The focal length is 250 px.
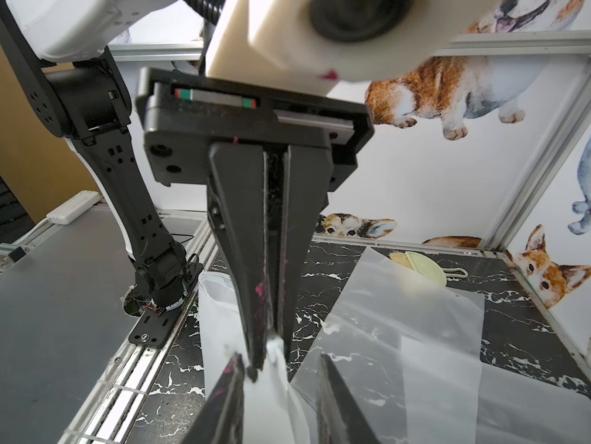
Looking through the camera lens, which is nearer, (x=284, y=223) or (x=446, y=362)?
(x=284, y=223)

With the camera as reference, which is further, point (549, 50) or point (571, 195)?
point (571, 195)

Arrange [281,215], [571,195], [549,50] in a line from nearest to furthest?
[281,215] → [549,50] → [571,195]

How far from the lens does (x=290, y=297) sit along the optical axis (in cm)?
10.3

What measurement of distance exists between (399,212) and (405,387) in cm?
40.6

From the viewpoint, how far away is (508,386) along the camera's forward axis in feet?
1.34

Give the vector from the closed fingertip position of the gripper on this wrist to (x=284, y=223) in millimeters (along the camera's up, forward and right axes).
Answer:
(51, 7, 0)

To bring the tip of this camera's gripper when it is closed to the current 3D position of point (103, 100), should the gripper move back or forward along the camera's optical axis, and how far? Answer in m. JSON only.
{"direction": "forward", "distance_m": 0.191}

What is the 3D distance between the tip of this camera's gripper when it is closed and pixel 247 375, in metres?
0.02

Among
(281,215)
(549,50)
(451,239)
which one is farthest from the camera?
(451,239)

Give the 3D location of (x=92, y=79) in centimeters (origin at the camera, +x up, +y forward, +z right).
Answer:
(15.3, 27.3, -23.5)

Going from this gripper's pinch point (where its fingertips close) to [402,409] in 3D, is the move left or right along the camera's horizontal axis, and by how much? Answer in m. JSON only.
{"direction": "right", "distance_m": 0.166}

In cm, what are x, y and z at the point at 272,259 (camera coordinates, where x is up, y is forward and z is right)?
(-1.5, 10.6, -1.0)

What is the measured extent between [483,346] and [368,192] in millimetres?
377

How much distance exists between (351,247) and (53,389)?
64.3cm

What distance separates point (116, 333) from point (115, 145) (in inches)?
13.72

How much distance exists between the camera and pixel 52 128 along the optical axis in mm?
272

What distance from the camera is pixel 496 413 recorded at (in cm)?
38.3

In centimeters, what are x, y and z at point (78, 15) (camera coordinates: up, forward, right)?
(14.7, 18.0, -16.6)

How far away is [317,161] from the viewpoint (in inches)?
4.14

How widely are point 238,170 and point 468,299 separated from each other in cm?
56.8

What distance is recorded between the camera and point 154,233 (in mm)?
404

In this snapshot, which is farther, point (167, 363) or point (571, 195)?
point (571, 195)

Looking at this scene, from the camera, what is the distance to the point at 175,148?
0.293 feet

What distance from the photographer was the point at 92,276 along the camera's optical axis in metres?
0.56

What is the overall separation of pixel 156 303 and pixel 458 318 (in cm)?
58.4

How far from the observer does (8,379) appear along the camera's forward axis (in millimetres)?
392
